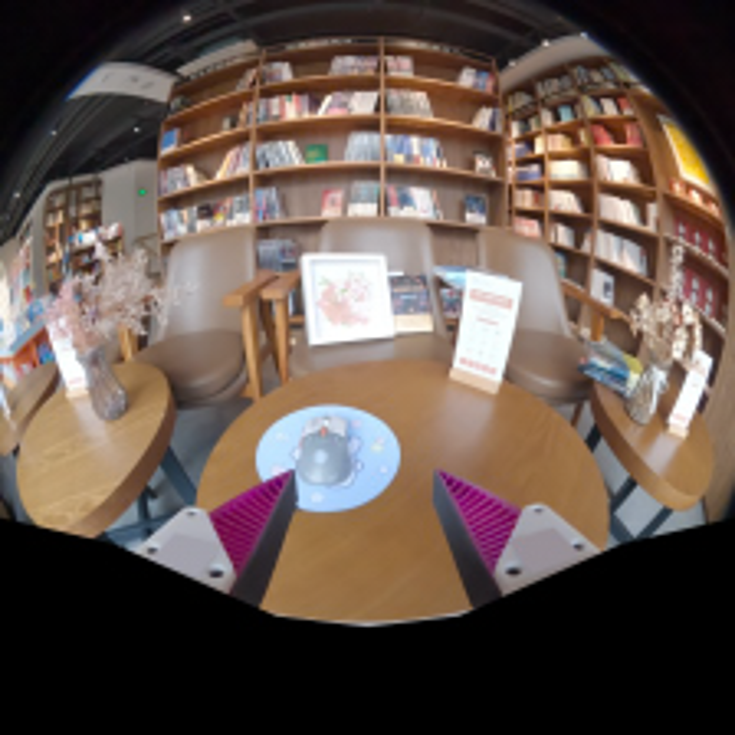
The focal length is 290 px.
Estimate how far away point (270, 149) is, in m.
1.388
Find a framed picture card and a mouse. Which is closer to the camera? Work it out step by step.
Framed picture card: at (346, 293), depth ≈ 91.4 cm
Mouse: at (326, 457), depth ≈ 32.3 cm
Depths: 32.3 < 91.4
Closer: mouse
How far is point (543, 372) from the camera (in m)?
0.778
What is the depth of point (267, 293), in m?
0.769
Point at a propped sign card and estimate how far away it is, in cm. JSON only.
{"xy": [490, 303], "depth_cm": 47.0}
